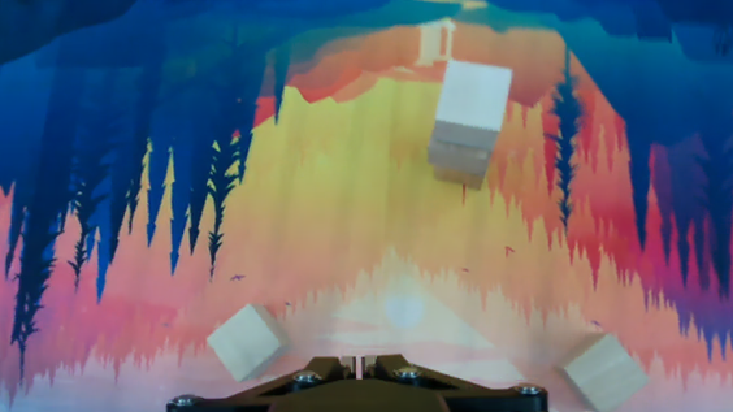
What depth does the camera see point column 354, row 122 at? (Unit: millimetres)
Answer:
368 mm.
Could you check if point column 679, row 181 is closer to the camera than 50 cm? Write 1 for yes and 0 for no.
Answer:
1
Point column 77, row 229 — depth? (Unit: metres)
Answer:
0.370 m.
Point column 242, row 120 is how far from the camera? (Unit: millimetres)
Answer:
375 mm.
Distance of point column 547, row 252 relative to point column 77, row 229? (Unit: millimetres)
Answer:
289 mm.
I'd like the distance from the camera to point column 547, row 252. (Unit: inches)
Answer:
13.4 in.
